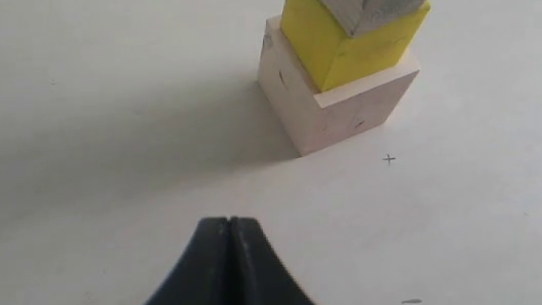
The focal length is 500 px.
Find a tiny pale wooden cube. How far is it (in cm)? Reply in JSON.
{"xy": [317, 118], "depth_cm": 33.9}
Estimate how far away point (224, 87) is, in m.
0.425
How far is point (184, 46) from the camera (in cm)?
44.4
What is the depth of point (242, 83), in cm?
42.7
